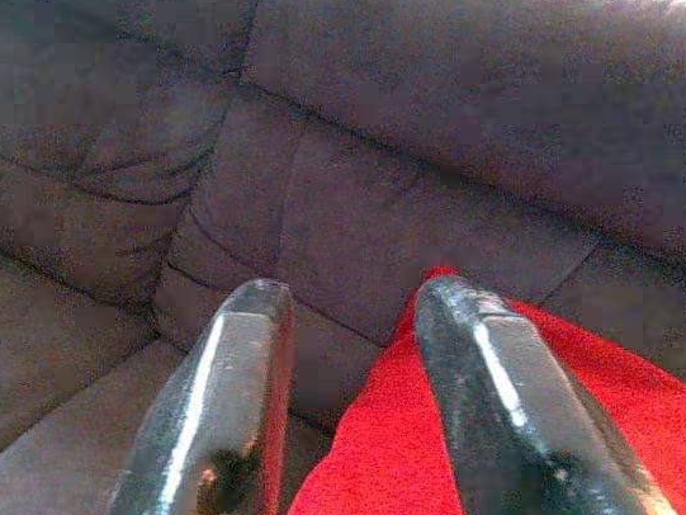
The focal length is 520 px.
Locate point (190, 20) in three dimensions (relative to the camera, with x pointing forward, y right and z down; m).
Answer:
(0.530, -0.158, -0.246)

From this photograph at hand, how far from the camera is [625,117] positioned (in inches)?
16.97

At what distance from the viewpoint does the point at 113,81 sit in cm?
56.6

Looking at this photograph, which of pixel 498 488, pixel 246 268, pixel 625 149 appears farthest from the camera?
pixel 246 268

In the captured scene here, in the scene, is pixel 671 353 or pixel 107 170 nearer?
pixel 671 353

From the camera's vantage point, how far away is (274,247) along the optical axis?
0.548 meters

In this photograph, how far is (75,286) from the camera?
2.007 ft

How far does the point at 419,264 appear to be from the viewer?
1.656ft

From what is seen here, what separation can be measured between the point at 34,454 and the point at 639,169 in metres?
0.583

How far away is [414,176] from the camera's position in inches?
19.99

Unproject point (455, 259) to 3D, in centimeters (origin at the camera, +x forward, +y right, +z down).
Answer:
(49.7, 10.8, 0.2)

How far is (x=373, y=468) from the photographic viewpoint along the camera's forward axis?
399 mm

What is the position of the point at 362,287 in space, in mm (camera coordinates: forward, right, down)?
(518, 19, 30)

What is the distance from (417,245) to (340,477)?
0.739 ft

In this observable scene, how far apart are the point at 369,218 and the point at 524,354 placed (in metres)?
0.452

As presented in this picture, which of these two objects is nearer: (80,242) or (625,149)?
(625,149)

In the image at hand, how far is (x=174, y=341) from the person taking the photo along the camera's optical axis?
1.969ft

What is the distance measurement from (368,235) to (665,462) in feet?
1.000

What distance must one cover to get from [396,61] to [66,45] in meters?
0.379

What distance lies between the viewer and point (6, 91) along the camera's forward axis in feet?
1.899

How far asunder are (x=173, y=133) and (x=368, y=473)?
0.409 metres

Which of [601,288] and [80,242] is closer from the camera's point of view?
[601,288]

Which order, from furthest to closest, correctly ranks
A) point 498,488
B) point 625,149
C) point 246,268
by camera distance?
point 246,268, point 625,149, point 498,488
